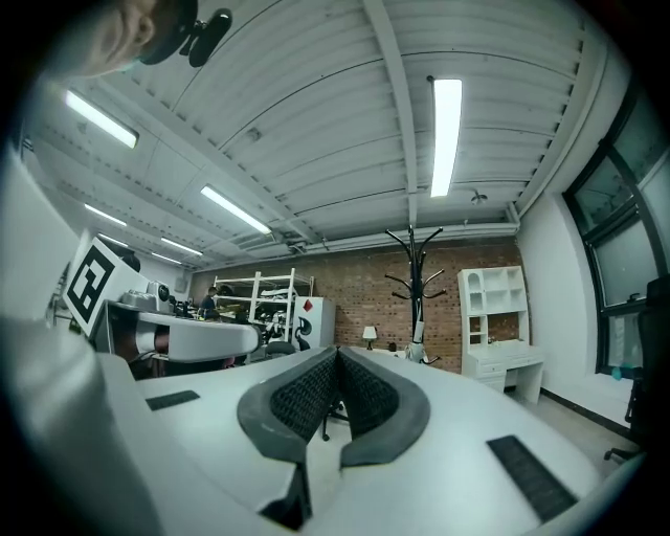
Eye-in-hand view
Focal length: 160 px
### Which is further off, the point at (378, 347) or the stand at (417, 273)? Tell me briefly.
Looks like the point at (378, 347).

